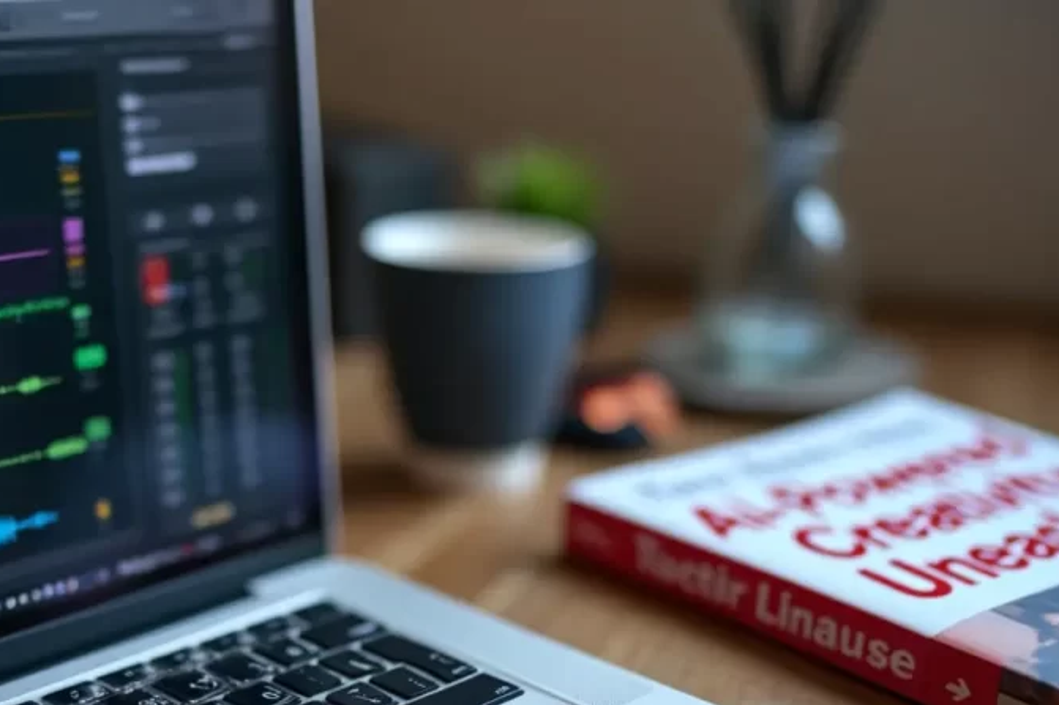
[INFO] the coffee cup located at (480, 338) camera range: 72.9 centimeters
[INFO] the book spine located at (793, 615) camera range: 63.6 centimeters
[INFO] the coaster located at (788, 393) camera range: 80.7 centimeters
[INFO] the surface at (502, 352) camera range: 73.2 centimeters
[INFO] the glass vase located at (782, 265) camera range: 82.3 centimeters
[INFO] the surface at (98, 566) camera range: 62.0 centimeters
